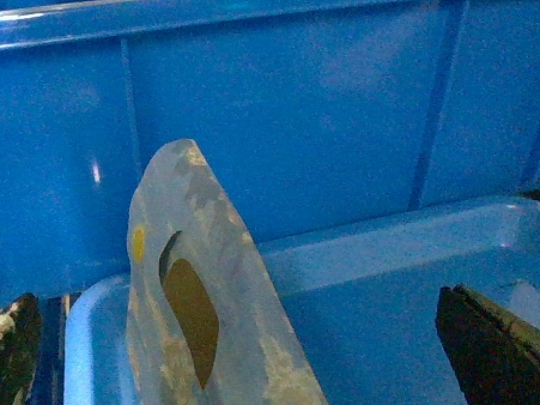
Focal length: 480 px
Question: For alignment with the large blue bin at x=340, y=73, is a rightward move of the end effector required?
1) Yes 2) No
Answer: 1

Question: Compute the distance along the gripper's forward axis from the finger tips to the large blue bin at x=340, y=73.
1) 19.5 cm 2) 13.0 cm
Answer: 1

